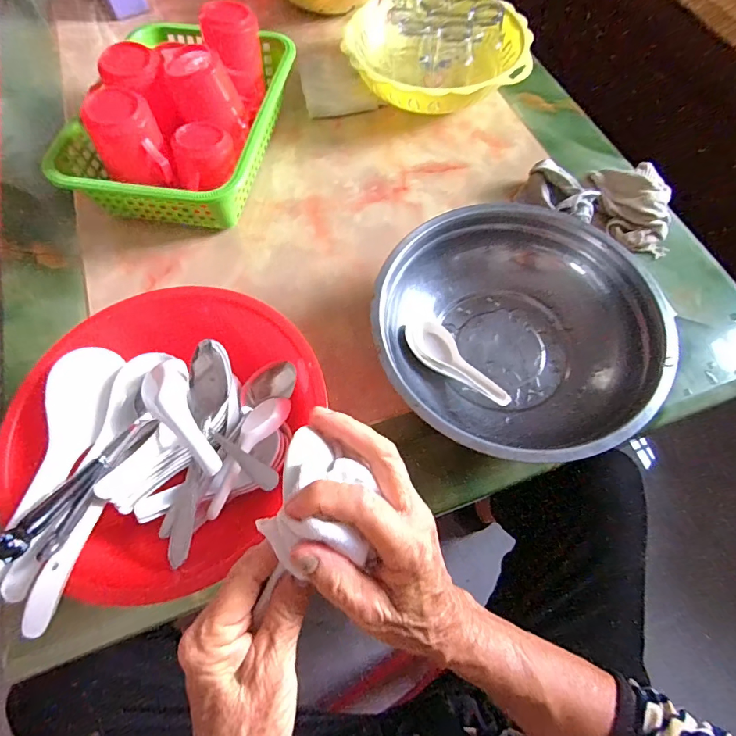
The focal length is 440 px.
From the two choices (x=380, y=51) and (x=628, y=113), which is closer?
(x=380, y=51)

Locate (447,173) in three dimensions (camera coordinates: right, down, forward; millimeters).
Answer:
(102, -250, 565)

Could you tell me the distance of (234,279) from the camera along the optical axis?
0.496 metres

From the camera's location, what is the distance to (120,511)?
0.338m

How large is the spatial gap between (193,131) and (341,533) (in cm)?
45.3

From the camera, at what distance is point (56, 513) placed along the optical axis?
310 mm

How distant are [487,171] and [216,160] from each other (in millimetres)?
327

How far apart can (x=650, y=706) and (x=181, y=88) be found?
2.247 ft

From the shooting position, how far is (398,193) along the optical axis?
0.553 metres

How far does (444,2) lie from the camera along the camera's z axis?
57.6 cm

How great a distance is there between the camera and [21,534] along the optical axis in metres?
0.281

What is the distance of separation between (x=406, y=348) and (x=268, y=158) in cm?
33.7

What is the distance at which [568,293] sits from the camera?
0.450m

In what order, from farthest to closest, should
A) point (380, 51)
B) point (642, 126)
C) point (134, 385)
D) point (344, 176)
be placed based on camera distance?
point (642, 126), point (380, 51), point (344, 176), point (134, 385)

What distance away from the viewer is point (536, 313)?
46.7 cm

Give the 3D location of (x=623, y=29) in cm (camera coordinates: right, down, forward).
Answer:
(57.3, -75.8, 98.5)

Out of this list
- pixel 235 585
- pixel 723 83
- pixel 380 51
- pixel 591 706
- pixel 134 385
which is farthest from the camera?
pixel 723 83

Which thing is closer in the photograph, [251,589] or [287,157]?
[251,589]

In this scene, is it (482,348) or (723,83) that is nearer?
(482,348)

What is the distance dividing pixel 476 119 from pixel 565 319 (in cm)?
33.1

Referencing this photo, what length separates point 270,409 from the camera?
0.376m

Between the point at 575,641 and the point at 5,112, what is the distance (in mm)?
997

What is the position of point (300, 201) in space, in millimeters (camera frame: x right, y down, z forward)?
(-84, -207, 547)
